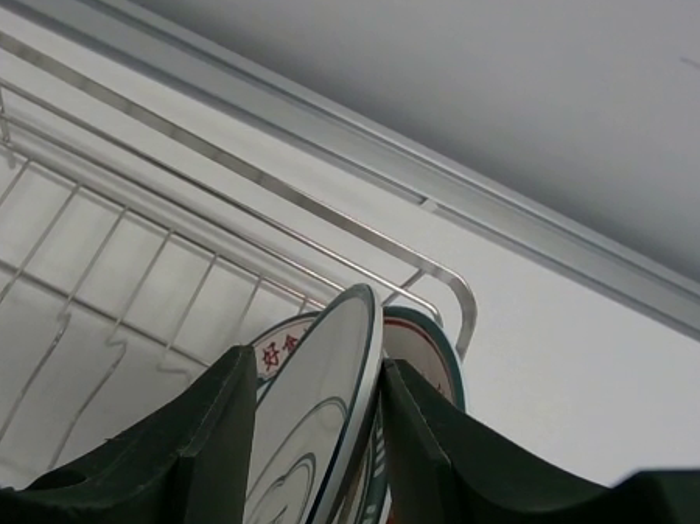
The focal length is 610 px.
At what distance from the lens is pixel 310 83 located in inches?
17.99

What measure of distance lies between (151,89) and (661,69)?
0.317 metres

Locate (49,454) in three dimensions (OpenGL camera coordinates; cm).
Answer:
(-16.5, -10.5, -32.2)

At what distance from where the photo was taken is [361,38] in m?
0.410

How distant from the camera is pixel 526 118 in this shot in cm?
43.1

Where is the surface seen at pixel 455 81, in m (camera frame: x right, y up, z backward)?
(0.070, 0.121, -0.420)

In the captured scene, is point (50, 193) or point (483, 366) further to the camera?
point (483, 366)

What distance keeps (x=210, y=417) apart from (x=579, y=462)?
38.5 cm

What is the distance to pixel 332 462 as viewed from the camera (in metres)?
0.141

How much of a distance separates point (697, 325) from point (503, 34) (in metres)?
0.295

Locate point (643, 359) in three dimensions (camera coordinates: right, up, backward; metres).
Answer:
(0.219, -0.074, -0.462)

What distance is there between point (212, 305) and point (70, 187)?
0.114 meters

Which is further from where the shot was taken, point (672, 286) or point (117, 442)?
point (672, 286)

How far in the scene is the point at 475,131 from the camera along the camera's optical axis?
0.455 metres

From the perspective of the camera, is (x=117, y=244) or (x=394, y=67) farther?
(x=394, y=67)

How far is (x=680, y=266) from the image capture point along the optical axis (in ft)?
1.694

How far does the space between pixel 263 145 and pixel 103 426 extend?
210 mm

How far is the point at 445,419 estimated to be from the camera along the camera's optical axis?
10.2cm

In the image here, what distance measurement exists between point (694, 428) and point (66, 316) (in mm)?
445

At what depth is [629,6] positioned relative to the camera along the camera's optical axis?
337 mm

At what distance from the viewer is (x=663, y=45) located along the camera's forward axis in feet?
1.151

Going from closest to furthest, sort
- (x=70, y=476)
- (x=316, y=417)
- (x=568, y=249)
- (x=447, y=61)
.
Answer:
(x=70, y=476) → (x=316, y=417) → (x=447, y=61) → (x=568, y=249)

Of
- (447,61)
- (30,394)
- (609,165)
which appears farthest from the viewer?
(609,165)
